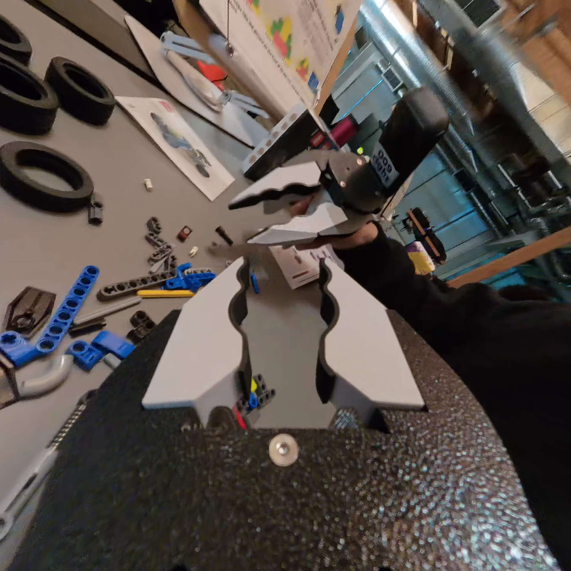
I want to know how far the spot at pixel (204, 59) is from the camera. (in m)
0.346

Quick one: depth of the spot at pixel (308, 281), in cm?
37.5

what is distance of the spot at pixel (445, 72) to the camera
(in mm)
4542

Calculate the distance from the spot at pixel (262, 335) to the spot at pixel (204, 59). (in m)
0.403

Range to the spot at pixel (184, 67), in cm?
42.9

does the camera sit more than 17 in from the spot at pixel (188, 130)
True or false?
False.

